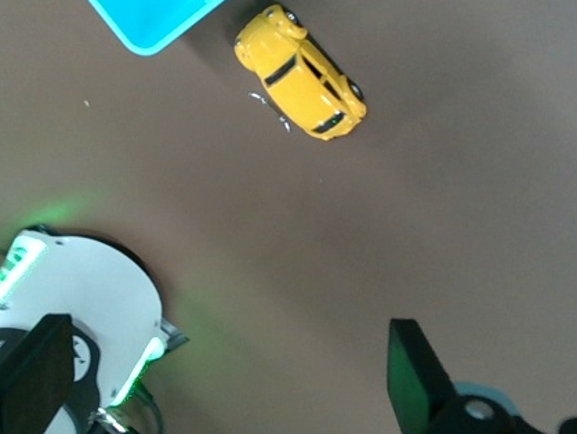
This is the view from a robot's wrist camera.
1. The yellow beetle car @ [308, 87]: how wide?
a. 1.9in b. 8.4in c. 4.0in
a.
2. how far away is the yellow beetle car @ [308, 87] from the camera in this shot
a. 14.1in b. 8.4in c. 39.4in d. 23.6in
a.
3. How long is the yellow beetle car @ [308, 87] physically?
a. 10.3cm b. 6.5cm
a.
